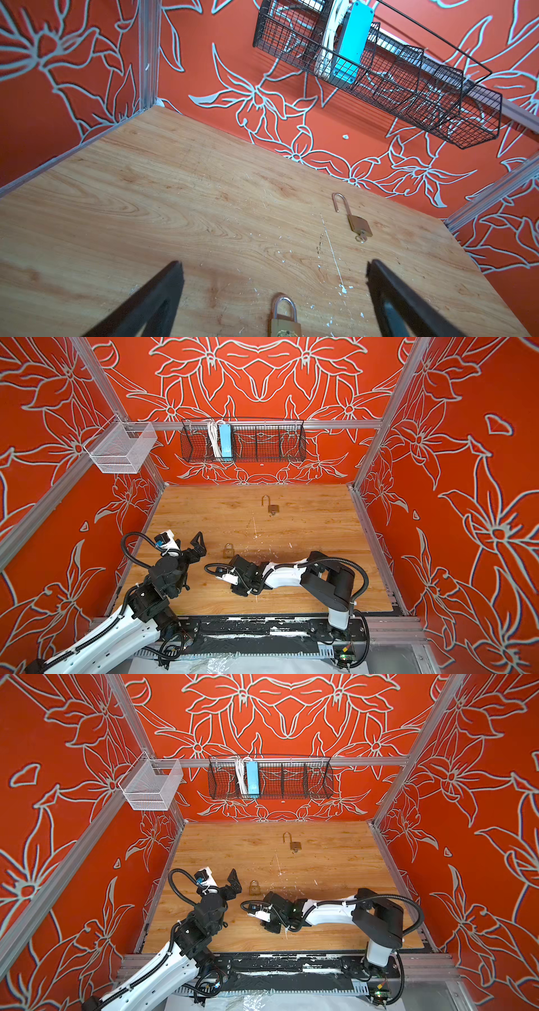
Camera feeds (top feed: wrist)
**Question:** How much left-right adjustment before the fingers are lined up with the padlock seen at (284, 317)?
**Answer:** 1.9 cm to the right

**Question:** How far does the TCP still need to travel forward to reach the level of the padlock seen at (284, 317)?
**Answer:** around 9.9 cm

